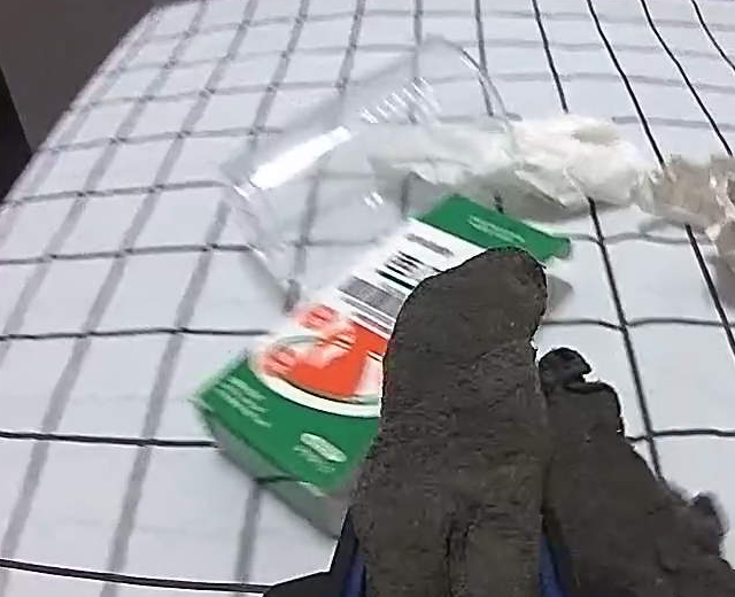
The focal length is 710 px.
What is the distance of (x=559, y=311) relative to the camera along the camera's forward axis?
238mm

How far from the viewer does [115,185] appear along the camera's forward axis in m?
0.33

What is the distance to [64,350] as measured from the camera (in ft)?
0.82

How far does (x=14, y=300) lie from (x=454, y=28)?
306 mm

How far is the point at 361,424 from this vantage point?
0.18 metres

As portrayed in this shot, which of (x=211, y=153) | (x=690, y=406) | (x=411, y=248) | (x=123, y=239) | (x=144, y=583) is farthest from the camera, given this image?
(x=211, y=153)

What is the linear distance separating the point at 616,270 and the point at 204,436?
0.16m

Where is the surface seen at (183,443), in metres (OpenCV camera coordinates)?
(-0.059, 0.045, 0.213)

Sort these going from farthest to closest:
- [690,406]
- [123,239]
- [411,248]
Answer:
[123,239]
[411,248]
[690,406]

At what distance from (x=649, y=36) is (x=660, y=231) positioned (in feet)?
0.70

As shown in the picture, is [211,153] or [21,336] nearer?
[21,336]

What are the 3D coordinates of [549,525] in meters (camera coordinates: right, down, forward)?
(0.027, 0.034, 0.099)

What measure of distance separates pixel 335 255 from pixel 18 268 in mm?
147

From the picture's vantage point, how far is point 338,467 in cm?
17.2

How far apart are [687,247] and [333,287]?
0.470 feet

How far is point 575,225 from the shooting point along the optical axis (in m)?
0.27

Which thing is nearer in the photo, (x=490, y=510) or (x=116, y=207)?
(x=490, y=510)

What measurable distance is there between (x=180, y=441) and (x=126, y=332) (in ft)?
0.19

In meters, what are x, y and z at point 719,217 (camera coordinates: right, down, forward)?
(0.132, -0.033, 0.242)

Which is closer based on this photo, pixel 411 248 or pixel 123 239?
pixel 411 248

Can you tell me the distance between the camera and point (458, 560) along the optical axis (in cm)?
9.6

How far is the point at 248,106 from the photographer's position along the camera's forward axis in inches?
14.67

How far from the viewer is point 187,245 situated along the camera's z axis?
28.7 cm
